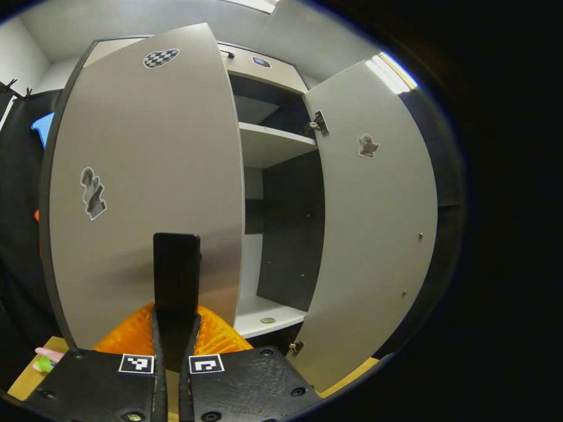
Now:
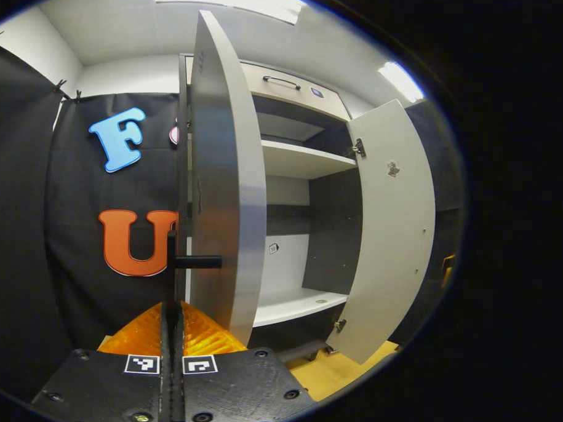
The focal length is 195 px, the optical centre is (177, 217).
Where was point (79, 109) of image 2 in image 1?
[27, 106]
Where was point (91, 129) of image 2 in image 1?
[33, 126]
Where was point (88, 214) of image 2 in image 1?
[26, 213]
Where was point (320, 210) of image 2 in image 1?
[272, 205]
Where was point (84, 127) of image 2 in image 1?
[27, 124]
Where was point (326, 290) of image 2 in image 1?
[282, 302]
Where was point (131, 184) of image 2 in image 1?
hidden
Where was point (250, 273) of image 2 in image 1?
moved
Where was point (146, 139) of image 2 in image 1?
hidden
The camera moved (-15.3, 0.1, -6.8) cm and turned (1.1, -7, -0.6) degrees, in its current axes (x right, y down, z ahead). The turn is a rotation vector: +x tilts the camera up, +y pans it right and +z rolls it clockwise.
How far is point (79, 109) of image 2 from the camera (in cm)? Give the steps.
Match in image 1: (27, 106)
Lens distortion: too large to triangulate
Depth ≈ 73.8 cm
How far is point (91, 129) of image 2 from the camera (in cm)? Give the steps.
Match in image 1: (33, 126)
Lens distortion: too large to triangulate
Depth ≈ 73.5 cm
